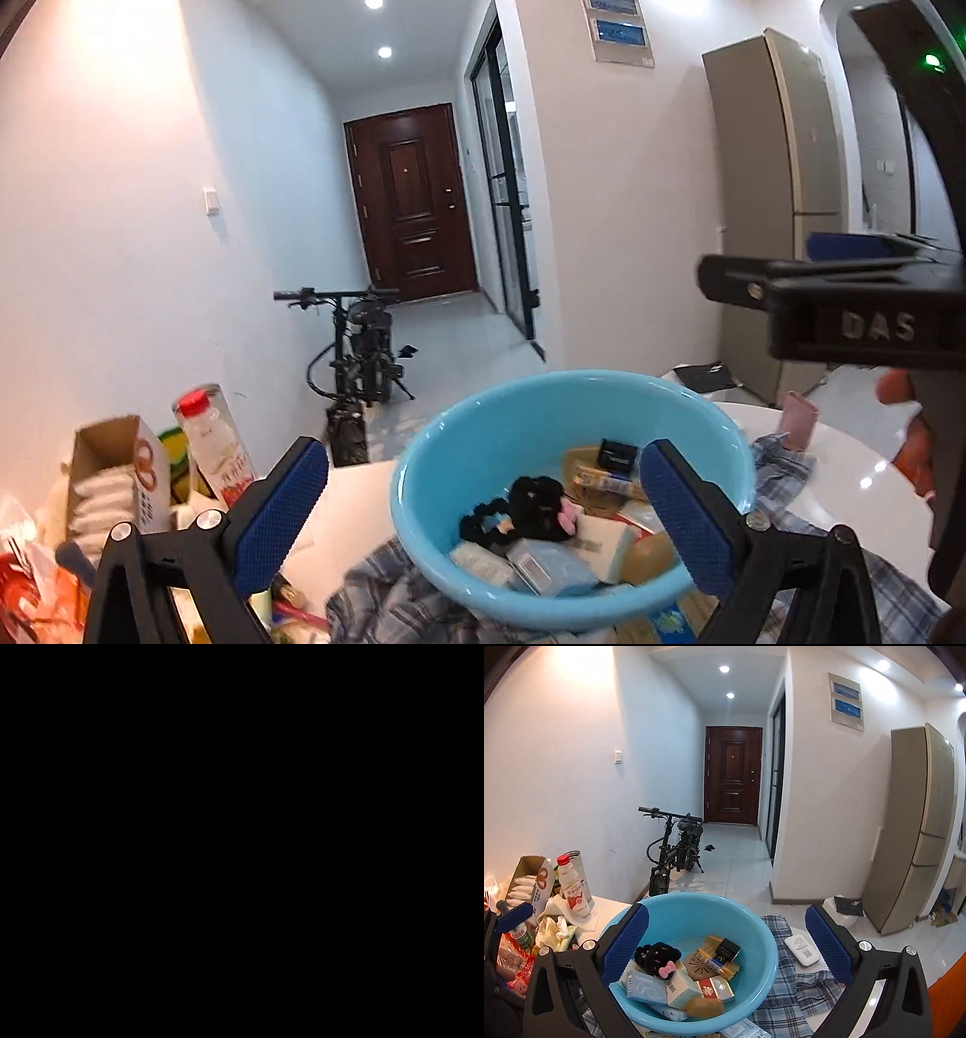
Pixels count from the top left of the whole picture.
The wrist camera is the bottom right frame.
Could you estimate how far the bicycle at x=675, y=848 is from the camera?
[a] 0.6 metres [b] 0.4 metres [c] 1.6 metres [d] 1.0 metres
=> c
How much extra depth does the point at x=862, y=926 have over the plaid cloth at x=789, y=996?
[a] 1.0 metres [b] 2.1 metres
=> a
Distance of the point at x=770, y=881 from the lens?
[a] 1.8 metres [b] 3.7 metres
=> a
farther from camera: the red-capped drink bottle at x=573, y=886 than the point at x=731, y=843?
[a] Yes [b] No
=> b
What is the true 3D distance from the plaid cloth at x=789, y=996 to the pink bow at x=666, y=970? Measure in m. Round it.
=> 0.2 metres
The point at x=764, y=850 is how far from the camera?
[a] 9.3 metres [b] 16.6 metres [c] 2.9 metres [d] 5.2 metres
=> c
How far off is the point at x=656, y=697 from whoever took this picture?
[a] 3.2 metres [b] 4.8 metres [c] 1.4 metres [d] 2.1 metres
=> c
